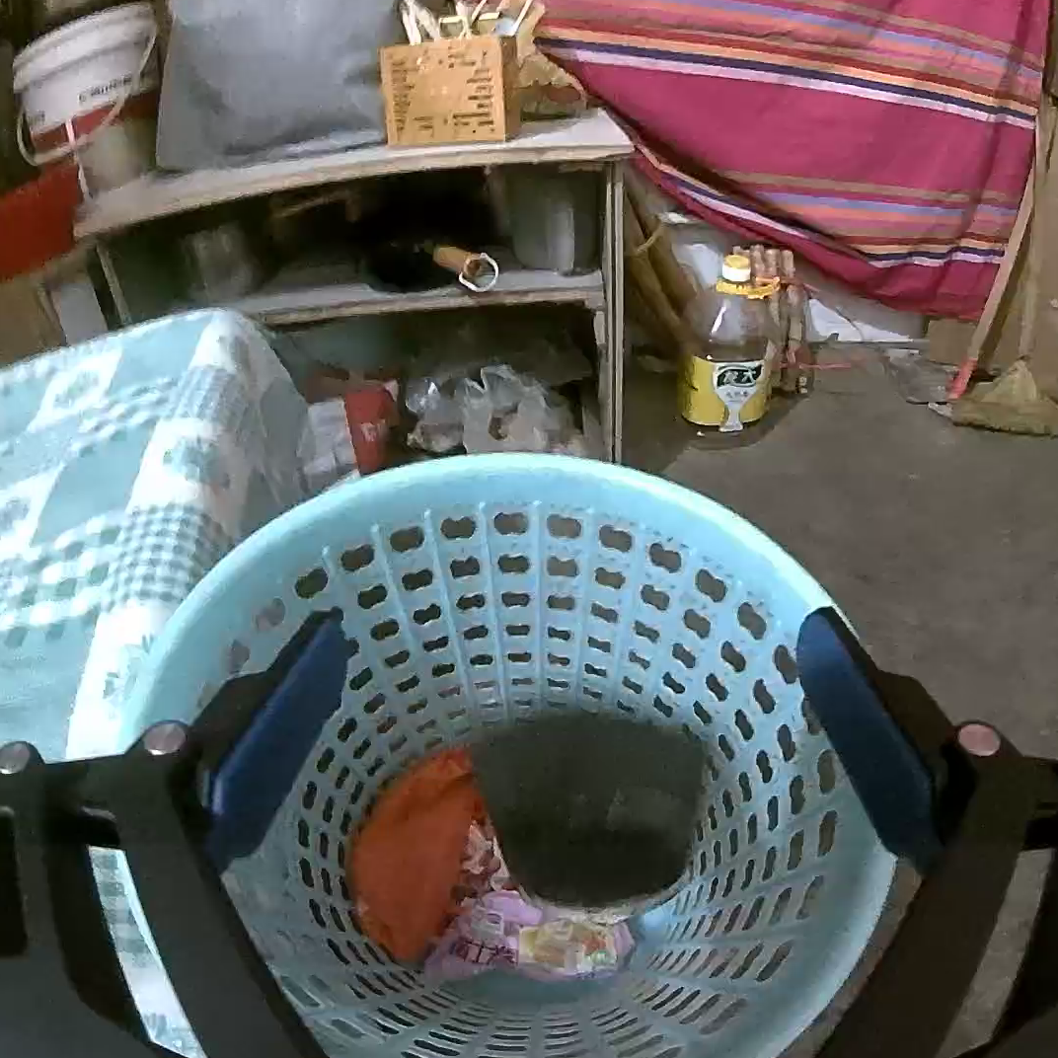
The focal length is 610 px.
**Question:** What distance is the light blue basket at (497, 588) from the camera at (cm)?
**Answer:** Maybe 28.5 cm.

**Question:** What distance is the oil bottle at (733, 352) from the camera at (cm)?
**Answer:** Maybe 98.8 cm.

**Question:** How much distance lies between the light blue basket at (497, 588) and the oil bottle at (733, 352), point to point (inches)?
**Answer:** I get 31.5 in.

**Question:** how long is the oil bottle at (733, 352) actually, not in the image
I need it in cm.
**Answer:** Roughly 30.8 cm.

